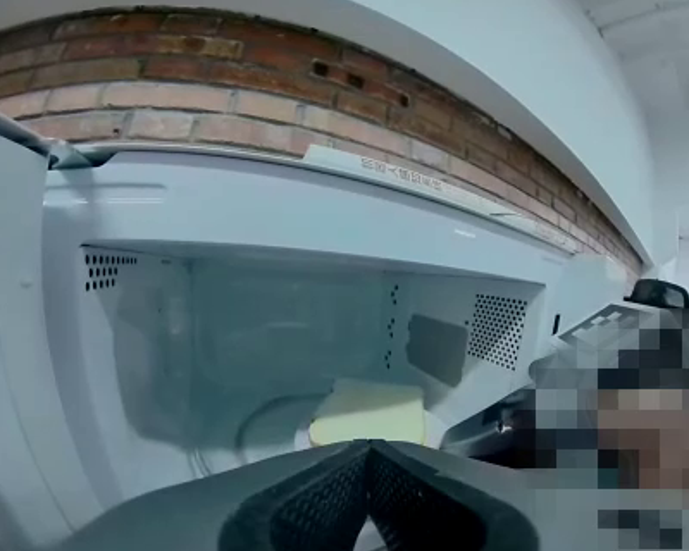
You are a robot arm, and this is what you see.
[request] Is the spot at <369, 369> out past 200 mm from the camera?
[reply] yes
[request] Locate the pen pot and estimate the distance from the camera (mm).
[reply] can't see any pen pot
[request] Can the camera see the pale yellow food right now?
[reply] yes
